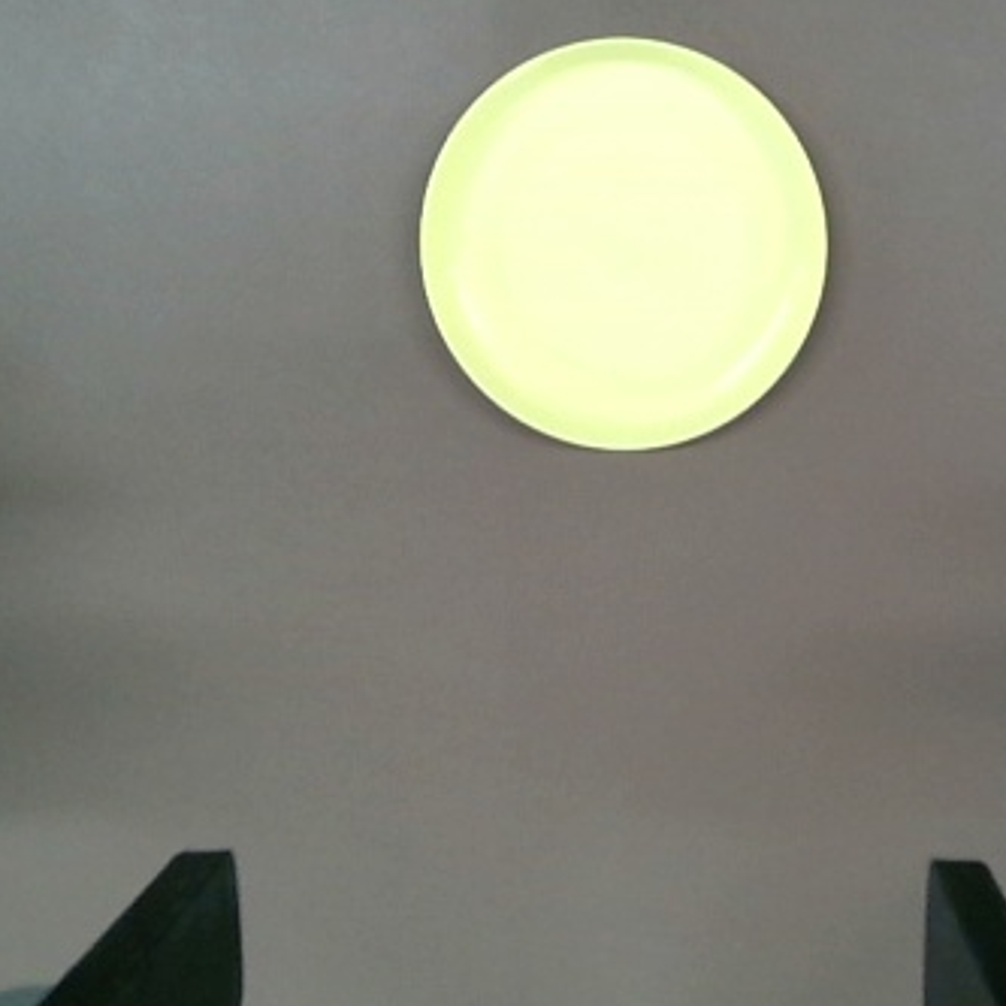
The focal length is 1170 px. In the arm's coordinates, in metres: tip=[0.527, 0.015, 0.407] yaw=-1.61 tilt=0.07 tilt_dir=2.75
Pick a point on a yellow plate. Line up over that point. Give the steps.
Yellow plate: at (620, 240)
Going straight down, the gripper lands at: (662, 437)
Error right in the picture: about -0.019 m
Error up in the picture: about 0.091 m
Picture right, in the arm's axes = (cos(yaw), sin(yaw)) = (cos(-1.61), sin(-1.61)) = (-0.039, -0.999)
Picture up, in the arm's axes = (-sin(yaw), cos(yaw)) = (0.999, -0.039)
Move = error right * picture right + error up * picture up = -0.019 * (-0.039, -0.999) + 0.091 * (0.999, -0.039) = (0.092, 0.015) m
Goal = tip + move = (0.527, 0.015) + (0.092, 0.015) = (0.619, 0.030) m
Distance to move = sqrt(0.092^2 + 0.015^2) = 0.093 m
Lined up before the move (within 0.02 m)? 0.093 >= 0.02, so no
